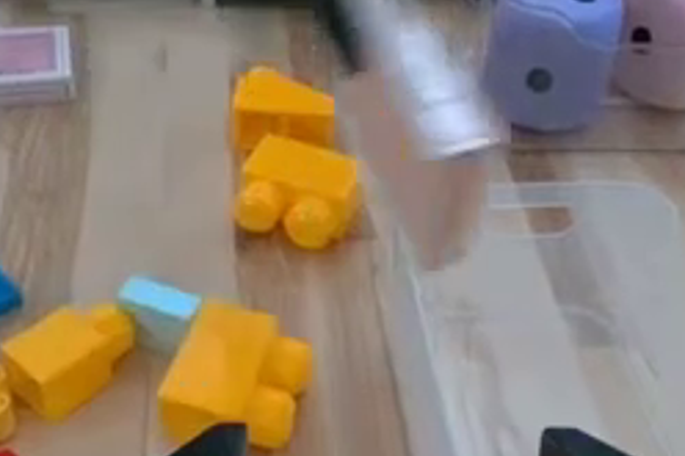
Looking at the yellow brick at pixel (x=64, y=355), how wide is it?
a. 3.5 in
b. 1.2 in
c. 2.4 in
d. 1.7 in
d. 1.7 in
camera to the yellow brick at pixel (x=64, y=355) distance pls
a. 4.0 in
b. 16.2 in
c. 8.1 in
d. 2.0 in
b. 16.2 in
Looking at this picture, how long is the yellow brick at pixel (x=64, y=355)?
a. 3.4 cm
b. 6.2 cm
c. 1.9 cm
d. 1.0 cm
b. 6.2 cm
